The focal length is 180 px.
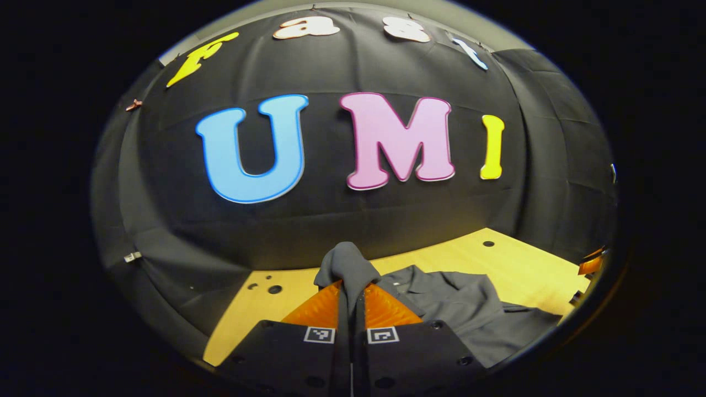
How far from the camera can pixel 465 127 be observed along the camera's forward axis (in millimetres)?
465

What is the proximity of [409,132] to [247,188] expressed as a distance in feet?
1.568

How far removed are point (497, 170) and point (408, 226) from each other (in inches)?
19.17

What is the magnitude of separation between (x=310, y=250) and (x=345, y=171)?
1.015 ft

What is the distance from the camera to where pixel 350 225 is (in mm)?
534

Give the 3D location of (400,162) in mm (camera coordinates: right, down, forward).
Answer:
(135, -127, 469)

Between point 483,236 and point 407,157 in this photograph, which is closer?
point 407,157

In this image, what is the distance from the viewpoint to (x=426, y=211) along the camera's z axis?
1.784 ft

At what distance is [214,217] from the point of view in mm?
425

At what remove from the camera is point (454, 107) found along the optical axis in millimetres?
440

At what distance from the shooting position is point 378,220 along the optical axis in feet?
1.778

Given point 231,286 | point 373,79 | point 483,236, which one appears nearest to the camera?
point 373,79

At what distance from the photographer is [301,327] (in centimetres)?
6.1

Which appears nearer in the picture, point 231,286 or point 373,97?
point 373,97

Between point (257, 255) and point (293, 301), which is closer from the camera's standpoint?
point (293, 301)

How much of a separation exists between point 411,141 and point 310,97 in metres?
0.307

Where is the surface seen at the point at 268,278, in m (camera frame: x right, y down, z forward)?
(-0.302, 0.312, 0.534)

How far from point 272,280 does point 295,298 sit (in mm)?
146

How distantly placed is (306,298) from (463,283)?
0.451 m

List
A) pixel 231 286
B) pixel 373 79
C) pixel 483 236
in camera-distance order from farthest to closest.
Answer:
pixel 483 236, pixel 231 286, pixel 373 79

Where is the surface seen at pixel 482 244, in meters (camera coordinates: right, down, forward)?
(0.535, 0.194, 0.561)

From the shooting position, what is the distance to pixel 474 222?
61.6cm

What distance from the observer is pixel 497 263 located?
432 millimetres
